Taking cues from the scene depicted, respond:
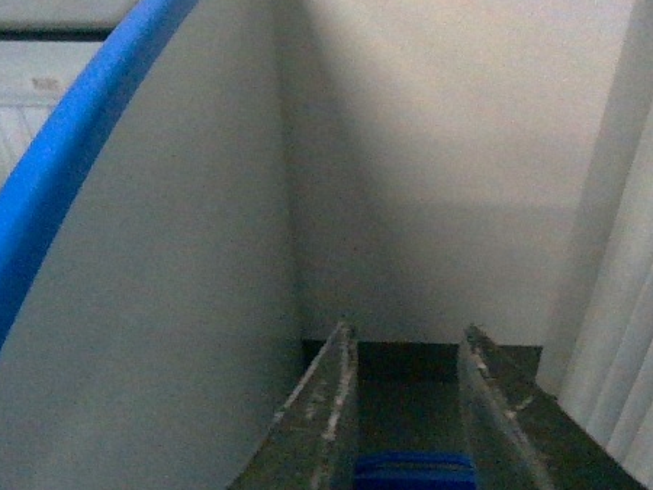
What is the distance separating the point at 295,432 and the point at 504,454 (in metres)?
0.028

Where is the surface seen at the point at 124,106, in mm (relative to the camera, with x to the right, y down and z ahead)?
(-108, -74, 311)

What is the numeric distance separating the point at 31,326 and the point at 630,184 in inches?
22.31

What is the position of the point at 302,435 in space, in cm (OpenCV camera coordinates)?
(-0.3, 2.4, 7.3)

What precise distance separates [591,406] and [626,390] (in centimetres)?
7.0

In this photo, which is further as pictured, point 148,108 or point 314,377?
point 148,108

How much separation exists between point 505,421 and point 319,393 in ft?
0.082

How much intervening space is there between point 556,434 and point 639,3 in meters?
0.639

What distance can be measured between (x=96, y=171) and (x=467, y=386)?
248 mm

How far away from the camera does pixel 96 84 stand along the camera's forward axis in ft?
0.982

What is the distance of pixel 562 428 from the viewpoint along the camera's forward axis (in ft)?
0.240

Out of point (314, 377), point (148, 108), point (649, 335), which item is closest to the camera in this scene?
point (314, 377)

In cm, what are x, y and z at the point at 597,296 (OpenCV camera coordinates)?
(32.1, 6.1, 67.1)

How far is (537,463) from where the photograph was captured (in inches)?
2.71

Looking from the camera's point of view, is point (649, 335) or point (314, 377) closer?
point (314, 377)

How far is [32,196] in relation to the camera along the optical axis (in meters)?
0.253

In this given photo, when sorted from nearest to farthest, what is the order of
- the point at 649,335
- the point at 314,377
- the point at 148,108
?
the point at 314,377, the point at 148,108, the point at 649,335

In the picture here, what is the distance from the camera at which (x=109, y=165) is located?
0.303 m

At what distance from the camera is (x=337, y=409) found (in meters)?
0.077

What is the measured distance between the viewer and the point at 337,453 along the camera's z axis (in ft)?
0.241

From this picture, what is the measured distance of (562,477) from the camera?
0.066 metres

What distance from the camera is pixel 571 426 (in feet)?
0.240
